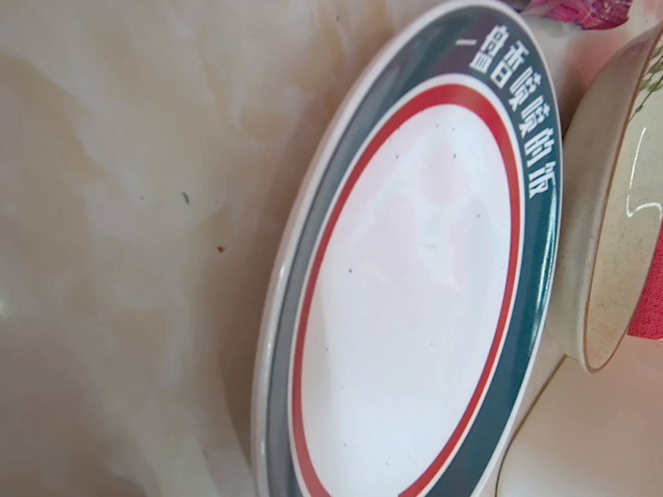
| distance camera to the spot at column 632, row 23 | 32.1 cm |
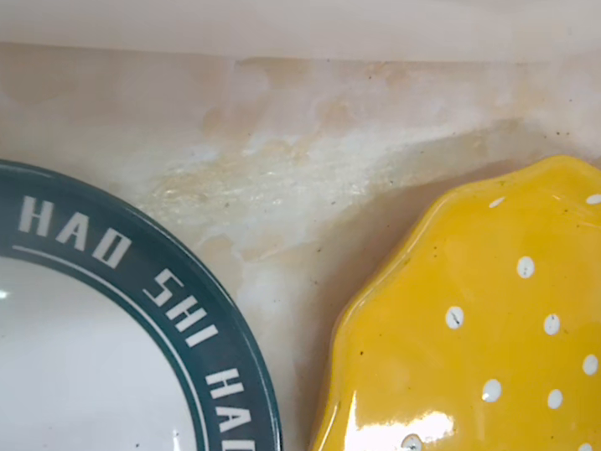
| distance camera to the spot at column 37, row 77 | 16.6 cm |
